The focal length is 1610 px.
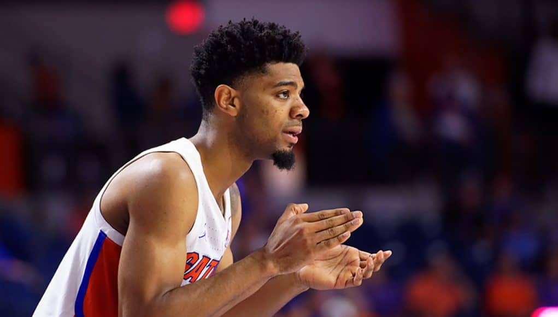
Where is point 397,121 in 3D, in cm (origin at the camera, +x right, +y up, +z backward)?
(166, 52, -2262)

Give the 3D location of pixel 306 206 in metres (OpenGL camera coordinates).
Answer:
(0.12, -0.22, -7.37)

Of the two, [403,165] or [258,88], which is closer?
[258,88]

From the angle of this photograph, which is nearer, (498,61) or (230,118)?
(230,118)

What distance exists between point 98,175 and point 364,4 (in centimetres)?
980

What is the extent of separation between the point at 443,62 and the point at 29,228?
11.3 m

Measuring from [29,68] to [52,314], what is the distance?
1830cm

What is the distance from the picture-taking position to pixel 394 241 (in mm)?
20984

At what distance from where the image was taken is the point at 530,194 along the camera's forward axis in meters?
23.9

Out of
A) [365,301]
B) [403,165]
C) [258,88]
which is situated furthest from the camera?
[403,165]

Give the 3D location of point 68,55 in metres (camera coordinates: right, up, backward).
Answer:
(-3.49, 1.71, -26.75)

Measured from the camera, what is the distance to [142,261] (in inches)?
257

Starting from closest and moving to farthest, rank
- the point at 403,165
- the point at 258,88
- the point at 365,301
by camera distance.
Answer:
the point at 258,88 → the point at 365,301 → the point at 403,165

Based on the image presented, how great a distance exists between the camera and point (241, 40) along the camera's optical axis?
752cm

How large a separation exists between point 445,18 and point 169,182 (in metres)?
22.3

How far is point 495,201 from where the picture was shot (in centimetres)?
2159

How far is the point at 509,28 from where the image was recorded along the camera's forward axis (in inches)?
1102

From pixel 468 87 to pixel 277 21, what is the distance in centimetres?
499

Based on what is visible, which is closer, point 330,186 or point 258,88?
point 258,88

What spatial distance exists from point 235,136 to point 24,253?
10765 mm

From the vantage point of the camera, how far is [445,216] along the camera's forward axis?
868 inches

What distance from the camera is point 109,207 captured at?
23.4 feet

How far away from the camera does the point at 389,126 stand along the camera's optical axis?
22547 millimetres
